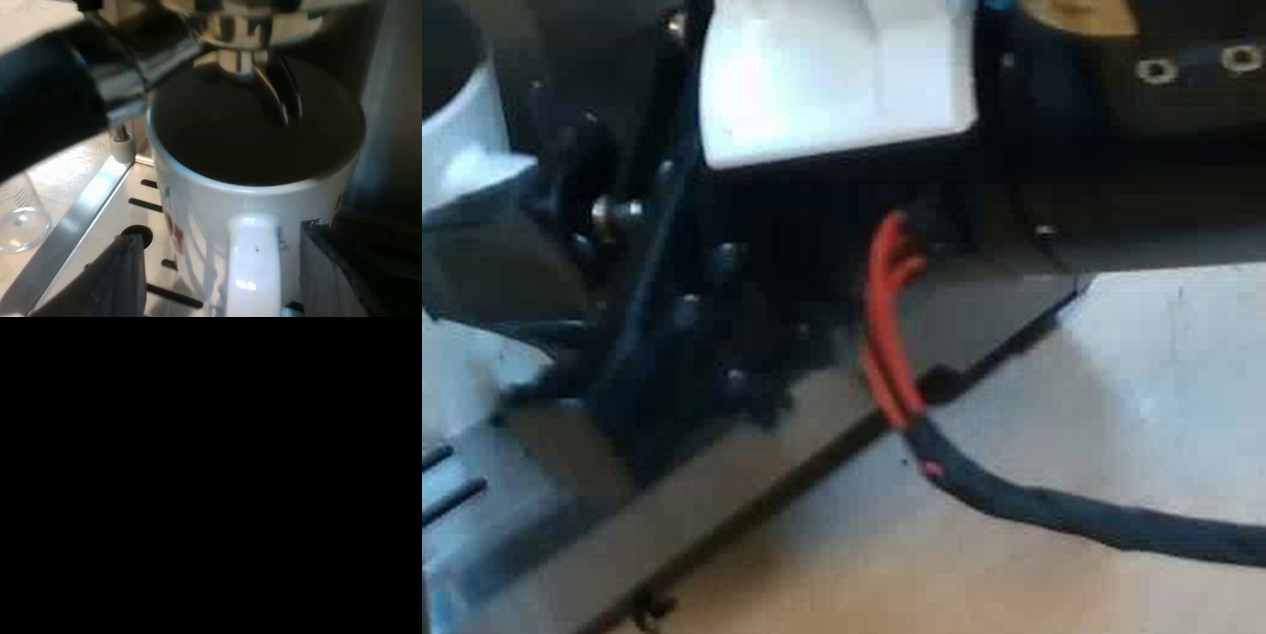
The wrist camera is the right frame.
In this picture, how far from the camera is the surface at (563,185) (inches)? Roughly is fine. approx. 11 inches
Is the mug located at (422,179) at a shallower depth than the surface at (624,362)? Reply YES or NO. NO
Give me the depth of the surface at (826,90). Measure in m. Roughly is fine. approx. 0.24 meters
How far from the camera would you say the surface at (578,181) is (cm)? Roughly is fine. approx. 27 centimeters
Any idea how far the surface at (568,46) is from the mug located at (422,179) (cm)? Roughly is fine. approx. 13 centimeters
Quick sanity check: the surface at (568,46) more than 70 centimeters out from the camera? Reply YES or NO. NO
